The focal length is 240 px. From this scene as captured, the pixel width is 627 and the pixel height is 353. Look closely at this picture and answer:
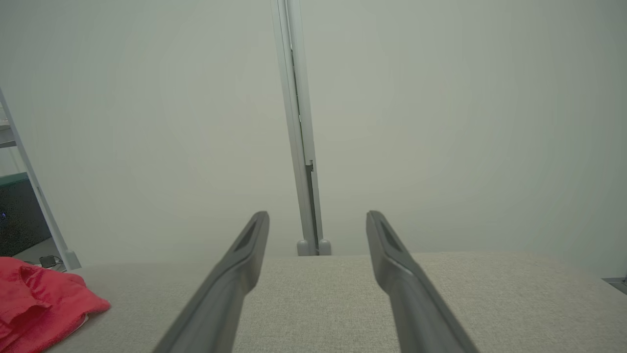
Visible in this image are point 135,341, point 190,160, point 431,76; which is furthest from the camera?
point 190,160

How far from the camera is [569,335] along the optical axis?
0.248 m

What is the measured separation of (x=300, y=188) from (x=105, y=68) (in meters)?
0.673

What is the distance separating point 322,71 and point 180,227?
0.679 m

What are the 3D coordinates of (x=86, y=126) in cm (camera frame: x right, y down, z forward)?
(-73.2, -22.2, 74.9)

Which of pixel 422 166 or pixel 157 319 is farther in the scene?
pixel 422 166

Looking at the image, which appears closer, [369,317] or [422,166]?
[369,317]

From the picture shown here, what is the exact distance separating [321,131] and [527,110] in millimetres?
521

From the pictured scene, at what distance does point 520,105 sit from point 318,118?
51.2 cm

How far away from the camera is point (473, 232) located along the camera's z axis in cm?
70.2

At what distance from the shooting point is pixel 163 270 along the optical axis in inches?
18.64

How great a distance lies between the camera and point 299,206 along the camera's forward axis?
754mm

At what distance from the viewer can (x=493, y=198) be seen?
664mm

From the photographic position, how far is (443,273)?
14.69 inches

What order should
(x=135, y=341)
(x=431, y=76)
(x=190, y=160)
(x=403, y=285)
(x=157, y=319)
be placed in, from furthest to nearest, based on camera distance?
(x=190, y=160) → (x=431, y=76) → (x=157, y=319) → (x=135, y=341) → (x=403, y=285)

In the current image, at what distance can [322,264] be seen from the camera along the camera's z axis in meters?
0.438

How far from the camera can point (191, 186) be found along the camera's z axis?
77.3 cm

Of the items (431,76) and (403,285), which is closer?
(403,285)

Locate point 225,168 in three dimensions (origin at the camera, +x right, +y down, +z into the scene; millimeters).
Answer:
(-273, -82, 743)

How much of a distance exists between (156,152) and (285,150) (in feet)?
1.367

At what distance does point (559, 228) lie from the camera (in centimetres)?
66.1

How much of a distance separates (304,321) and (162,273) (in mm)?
324

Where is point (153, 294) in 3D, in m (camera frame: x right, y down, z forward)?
(-0.263, 0.162, 0.388)
